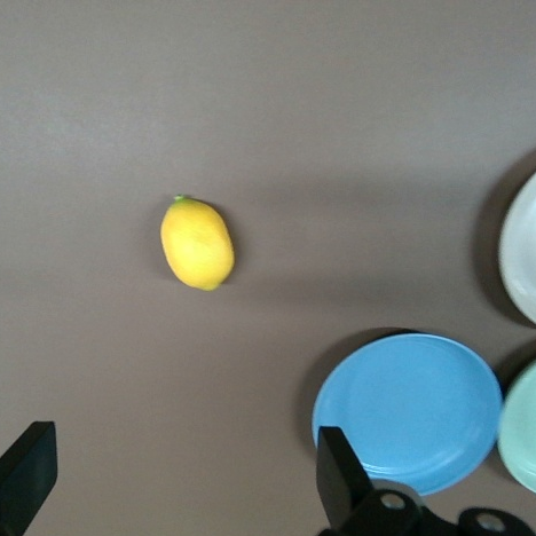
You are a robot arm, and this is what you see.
For pointing at the lemon located at 195,235, the required shift in the wrist image is up.
Distance from the fingertips to the round blue plate located at 414,400: 40.1 centimeters.
The fingertips would draw even with the lemon located at 195,235 after a forward move of 24.4 centimeters.
